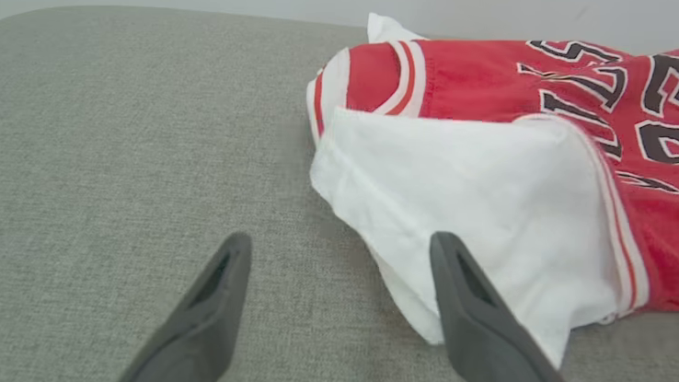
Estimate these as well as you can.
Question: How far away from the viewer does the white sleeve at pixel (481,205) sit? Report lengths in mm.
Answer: It's about 142 mm away.

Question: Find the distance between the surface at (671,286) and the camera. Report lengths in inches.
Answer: Roughly 6.6 in.

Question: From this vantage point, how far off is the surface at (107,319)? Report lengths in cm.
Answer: Roughly 14.9 cm.

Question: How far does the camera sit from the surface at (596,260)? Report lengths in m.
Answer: It's 0.151 m away.

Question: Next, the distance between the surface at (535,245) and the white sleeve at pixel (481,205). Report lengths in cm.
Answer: They're about 2.4 cm apart.

